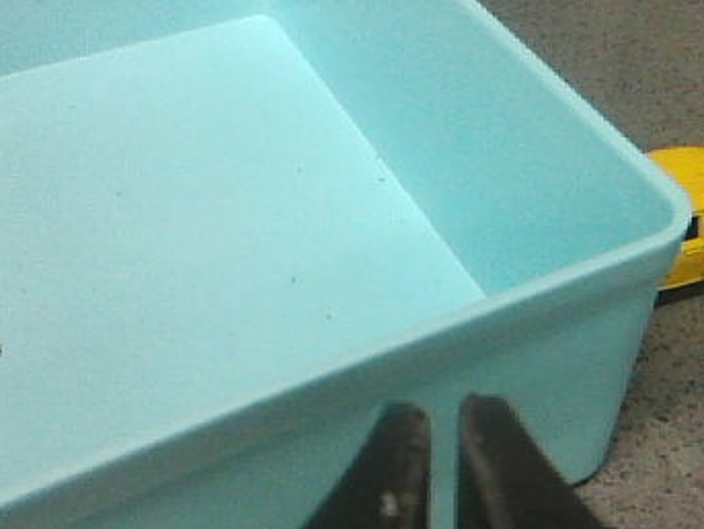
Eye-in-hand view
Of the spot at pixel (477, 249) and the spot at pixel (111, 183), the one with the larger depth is the spot at pixel (111, 183).
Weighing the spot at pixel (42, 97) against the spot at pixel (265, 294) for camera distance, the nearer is the spot at pixel (265, 294).
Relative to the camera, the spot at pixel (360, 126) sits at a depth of forty-two centimetres.
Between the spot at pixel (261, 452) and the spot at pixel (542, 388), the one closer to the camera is the spot at pixel (261, 452).
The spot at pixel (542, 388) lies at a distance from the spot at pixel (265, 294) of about fourteen centimetres.
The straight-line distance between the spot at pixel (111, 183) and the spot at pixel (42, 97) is seven centimetres.
